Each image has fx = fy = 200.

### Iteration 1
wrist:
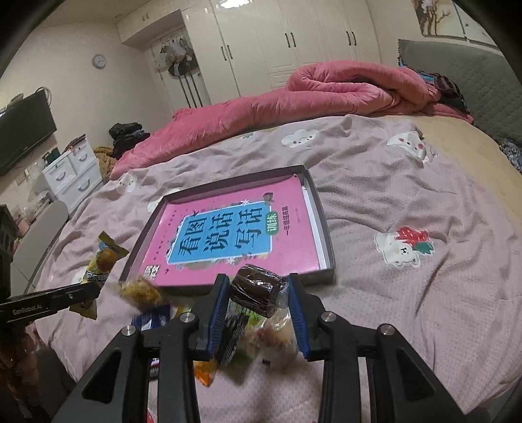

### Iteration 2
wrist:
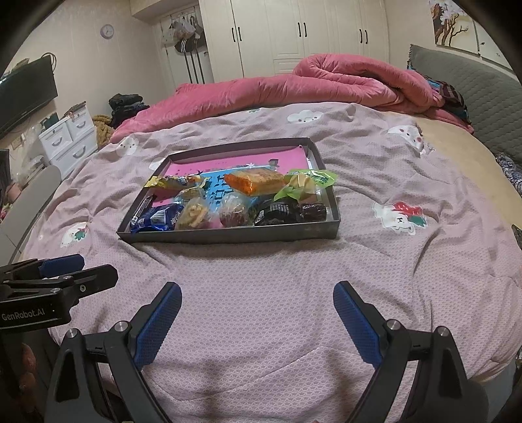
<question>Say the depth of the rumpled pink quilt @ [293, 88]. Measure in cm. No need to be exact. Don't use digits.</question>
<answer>sixty-two centimetres</answer>
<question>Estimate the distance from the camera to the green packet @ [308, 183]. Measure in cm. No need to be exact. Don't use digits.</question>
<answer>twenty-three centimetres</answer>
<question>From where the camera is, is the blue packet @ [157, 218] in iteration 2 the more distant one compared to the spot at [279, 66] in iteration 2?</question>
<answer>nope</answer>
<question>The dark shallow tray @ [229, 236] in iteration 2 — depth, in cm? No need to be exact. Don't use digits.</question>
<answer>twenty-two centimetres</answer>
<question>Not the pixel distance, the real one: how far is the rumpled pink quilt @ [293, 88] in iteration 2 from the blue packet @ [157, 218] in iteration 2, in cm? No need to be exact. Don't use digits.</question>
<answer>seventy centimetres</answer>
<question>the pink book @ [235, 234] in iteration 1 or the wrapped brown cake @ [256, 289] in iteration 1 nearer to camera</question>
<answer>the wrapped brown cake</answer>
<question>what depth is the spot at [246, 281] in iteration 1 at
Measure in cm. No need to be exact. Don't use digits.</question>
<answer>twelve centimetres</answer>
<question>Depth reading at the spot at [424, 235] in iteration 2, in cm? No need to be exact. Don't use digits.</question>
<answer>twenty centimetres</answer>
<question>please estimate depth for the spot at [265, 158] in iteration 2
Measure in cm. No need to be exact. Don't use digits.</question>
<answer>thirty-six centimetres</answer>
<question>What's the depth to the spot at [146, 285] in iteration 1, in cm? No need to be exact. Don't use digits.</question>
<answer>twenty-one centimetres</answer>
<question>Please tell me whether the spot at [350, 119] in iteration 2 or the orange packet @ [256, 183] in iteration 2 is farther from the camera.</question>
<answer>the spot at [350, 119] in iteration 2</answer>
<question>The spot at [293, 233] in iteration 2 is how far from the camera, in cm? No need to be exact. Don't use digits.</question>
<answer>twenty-two centimetres</answer>
